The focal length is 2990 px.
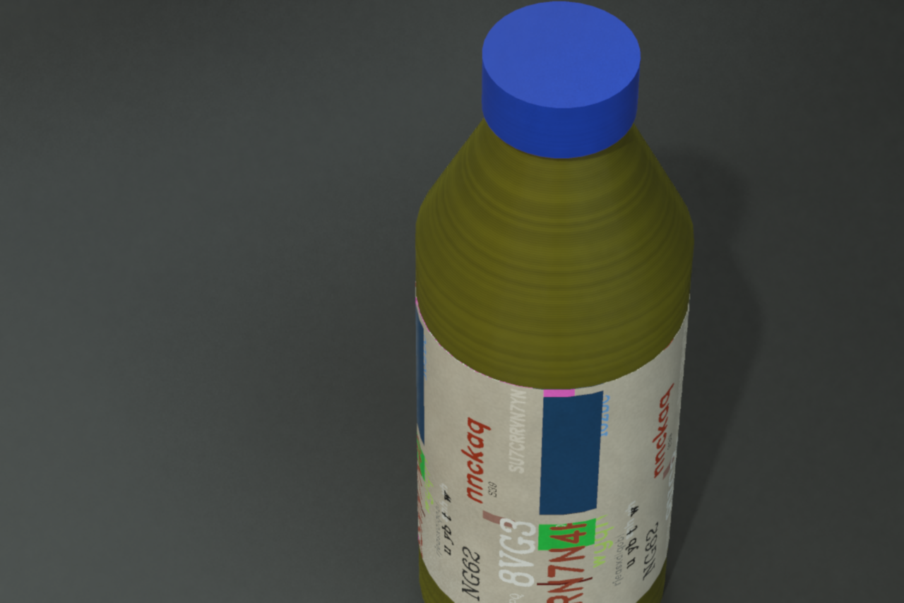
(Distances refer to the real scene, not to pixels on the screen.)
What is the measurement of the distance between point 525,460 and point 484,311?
41 millimetres

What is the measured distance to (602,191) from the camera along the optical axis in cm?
57.3

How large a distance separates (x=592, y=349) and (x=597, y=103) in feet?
0.18

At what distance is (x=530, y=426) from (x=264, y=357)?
0.14 metres

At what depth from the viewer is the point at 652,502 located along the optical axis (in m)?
0.64

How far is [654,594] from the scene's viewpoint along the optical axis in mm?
666

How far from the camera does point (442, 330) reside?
598 millimetres

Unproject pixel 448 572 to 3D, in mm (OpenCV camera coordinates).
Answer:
(-1, 59, 653)

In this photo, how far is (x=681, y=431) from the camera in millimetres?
711

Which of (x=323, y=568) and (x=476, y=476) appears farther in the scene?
(x=323, y=568)

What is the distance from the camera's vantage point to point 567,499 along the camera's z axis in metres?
0.62

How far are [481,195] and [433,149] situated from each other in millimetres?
199

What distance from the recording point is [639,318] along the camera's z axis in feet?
1.92

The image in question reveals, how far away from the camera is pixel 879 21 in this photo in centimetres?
81.2

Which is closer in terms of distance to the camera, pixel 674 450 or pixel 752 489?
pixel 674 450

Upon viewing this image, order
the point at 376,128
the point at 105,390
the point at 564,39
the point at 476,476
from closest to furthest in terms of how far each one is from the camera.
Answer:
the point at 564,39, the point at 476,476, the point at 105,390, the point at 376,128

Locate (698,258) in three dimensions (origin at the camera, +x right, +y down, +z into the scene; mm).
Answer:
(62, -11, 751)
